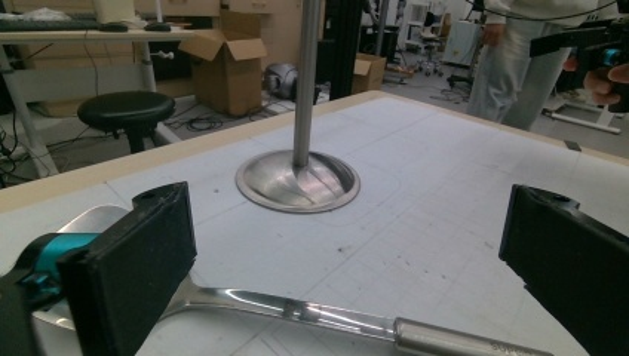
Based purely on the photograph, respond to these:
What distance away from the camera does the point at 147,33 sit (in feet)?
4.41

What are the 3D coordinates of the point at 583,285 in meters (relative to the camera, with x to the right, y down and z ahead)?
(0.059, 0.023, 0.069)

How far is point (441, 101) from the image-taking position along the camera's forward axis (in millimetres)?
3225

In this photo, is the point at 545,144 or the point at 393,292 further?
the point at 545,144

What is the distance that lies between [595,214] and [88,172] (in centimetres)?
59.3

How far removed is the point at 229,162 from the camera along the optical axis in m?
0.41

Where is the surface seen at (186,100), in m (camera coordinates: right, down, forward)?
(-1.047, -0.635, 2.615)

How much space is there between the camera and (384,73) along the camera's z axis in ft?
13.03

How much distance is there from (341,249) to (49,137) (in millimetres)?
2105

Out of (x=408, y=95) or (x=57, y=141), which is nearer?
(x=57, y=141)

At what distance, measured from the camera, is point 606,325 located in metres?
0.07

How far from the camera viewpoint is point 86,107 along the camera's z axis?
1089mm

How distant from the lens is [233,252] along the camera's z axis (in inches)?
10.80

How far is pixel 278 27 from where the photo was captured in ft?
9.79

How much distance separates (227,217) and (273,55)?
3.03 m

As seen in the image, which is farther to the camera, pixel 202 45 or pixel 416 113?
pixel 202 45

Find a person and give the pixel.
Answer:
(519, 60)

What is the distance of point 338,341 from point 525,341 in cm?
13.2
